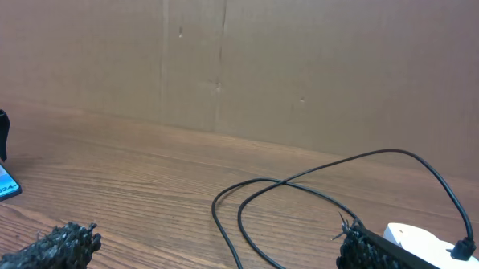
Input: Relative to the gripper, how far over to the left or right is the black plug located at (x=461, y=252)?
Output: right by 24.7 centimeters
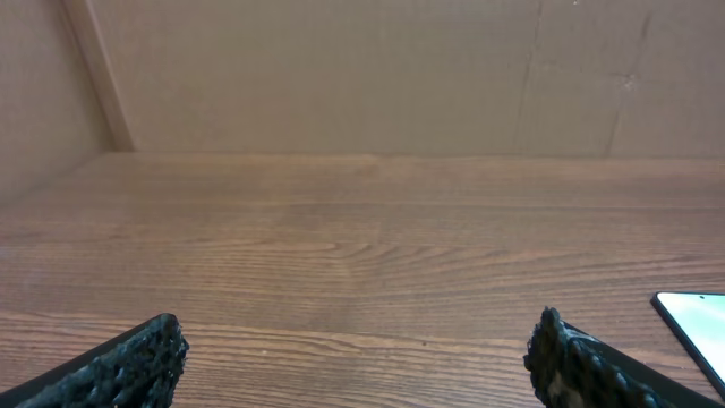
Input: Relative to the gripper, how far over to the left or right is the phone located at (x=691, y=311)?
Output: right by 27.3 centimeters
